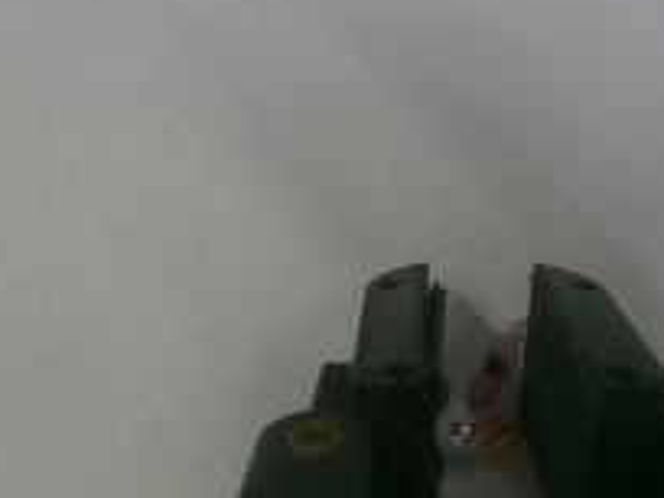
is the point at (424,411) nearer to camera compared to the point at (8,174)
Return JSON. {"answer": true}
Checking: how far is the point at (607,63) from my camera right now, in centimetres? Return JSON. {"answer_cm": 13.0}
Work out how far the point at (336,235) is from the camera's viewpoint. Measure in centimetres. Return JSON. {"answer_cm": 12.2}
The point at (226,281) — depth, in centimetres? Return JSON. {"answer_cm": 12.0}
